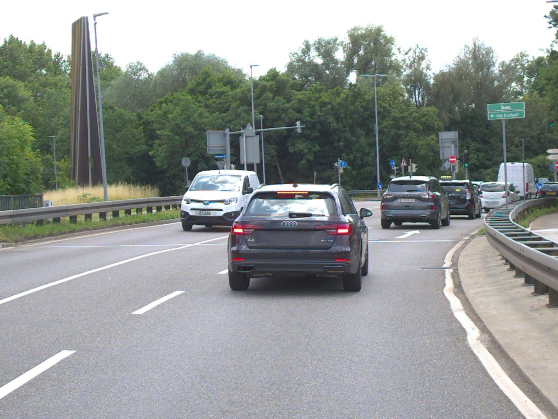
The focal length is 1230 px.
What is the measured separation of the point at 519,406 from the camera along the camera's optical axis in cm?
827

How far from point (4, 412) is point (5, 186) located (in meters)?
30.1

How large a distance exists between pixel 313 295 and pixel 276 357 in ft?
18.0

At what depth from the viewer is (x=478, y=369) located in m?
9.88

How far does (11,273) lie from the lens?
19.7m

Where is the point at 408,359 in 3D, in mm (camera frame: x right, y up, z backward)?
(1108, -1280, -10609)

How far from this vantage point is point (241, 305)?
49.0ft

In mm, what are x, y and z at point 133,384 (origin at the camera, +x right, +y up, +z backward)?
(-1087, -1294, -9212)

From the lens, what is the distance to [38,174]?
39.2 metres

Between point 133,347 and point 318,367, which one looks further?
point 133,347

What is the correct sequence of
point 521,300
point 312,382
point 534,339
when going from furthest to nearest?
point 521,300
point 534,339
point 312,382

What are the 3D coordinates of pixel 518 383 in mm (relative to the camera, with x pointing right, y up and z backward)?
(1783, -1288, -9219)

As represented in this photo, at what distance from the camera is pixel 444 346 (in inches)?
448

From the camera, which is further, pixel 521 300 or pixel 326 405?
pixel 521 300

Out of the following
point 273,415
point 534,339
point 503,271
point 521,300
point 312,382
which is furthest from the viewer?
point 503,271

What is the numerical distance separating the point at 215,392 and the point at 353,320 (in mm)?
4762

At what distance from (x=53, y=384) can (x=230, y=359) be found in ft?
5.98

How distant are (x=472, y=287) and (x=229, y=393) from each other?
8.33 metres

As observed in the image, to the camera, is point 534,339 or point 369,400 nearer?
point 369,400

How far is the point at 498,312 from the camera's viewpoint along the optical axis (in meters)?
13.5

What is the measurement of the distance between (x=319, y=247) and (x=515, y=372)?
19.6 feet

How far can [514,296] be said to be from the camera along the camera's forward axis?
14.8 metres

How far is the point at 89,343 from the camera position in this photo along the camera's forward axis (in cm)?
1140
